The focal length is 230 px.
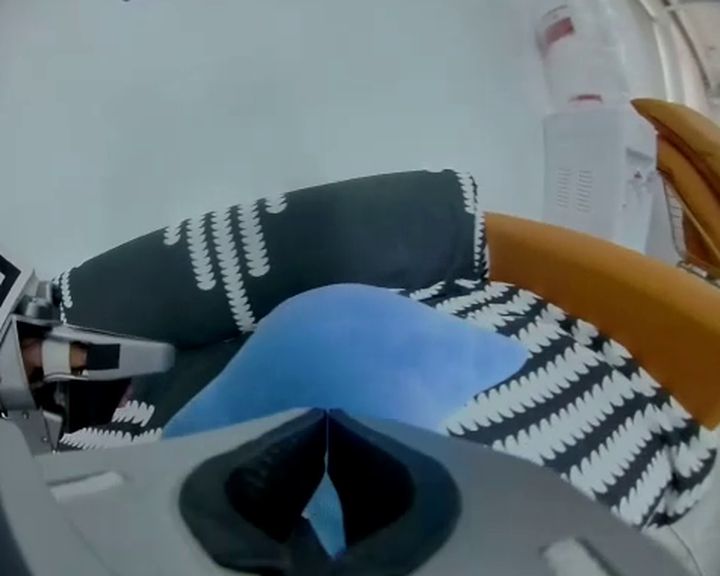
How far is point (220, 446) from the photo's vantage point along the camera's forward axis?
5.4 centimetres

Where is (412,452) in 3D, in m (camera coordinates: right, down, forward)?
(0.019, 0.054, 0.066)

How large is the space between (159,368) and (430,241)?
525 mm

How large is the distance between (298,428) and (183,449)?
43 millimetres

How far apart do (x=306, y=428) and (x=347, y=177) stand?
1.740 ft

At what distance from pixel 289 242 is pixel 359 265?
154 mm

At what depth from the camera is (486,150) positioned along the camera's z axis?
0.565m

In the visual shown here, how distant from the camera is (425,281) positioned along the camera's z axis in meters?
0.536

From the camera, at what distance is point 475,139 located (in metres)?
0.547

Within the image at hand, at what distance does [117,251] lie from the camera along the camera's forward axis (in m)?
0.351

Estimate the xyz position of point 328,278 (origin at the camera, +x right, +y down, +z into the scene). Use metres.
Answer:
(-0.065, -0.019, 0.478)

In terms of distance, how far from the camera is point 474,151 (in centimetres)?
55.9

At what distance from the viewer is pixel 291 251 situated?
1.474 feet

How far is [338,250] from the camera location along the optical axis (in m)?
0.471

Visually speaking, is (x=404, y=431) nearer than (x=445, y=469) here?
No

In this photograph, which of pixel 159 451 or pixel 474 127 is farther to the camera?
pixel 474 127

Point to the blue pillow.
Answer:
(371, 359)

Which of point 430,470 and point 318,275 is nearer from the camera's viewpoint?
point 430,470
